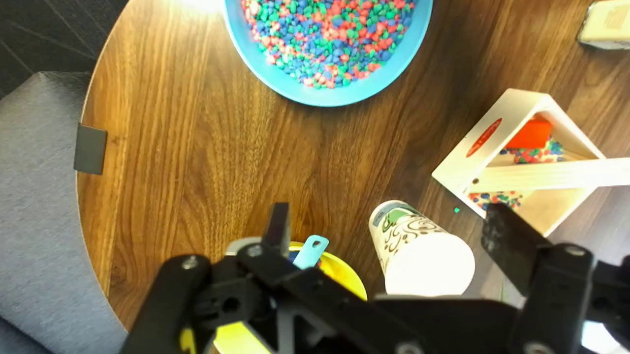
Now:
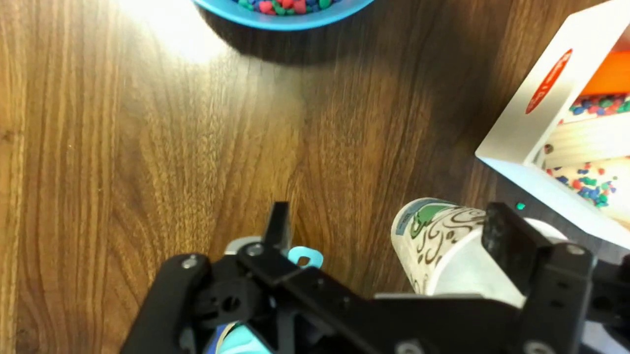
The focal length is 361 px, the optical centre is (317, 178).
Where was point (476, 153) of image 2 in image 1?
[432, 174]
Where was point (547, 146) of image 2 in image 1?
[476, 180]
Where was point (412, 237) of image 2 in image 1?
[383, 231]
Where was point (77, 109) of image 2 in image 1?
[165, 125]
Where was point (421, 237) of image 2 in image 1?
[388, 233]
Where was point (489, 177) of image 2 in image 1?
[439, 190]
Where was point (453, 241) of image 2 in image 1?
[405, 241]
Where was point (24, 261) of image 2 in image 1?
[120, 223]
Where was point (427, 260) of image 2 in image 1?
[390, 249]
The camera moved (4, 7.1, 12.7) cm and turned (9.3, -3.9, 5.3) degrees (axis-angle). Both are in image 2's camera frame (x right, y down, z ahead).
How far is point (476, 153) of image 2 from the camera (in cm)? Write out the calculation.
Same point in image 1: (432, 174)
Lens distortion: small
Without the rotation = (432, 174) rotated by (-9.3, 3.9, -5.3) degrees = (463, 221)
Shift in y = 221 - 153 = 68 px
Pixels from centre = 221 - 178 = 43 px
Depth = (focal length * move down - pixels from centre * move ahead) / shift = (361 * 7.1 - 43 * 12.7) / 68 = (2563.1 - 546.1) / 68 = 2017 / 68 = 29.7 cm
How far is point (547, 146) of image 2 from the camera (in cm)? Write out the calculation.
Same point in image 1: (476, 180)
Lens distortion: small
Without the rotation = (476, 180) rotated by (-9.3, 3.9, -5.3) degrees = (511, 224)
Shift in y = 224 - 146 = 78 px
Pixels from centre = 224 - 178 = 46 px
Depth = (focal length * move down - pixels from centre * move ahead) / shift = (361 * 7.1 - 46 * 12.7) / 78 = (2563.1 - 584.2) / 78 = 1978.9 / 78 = 25.4 cm
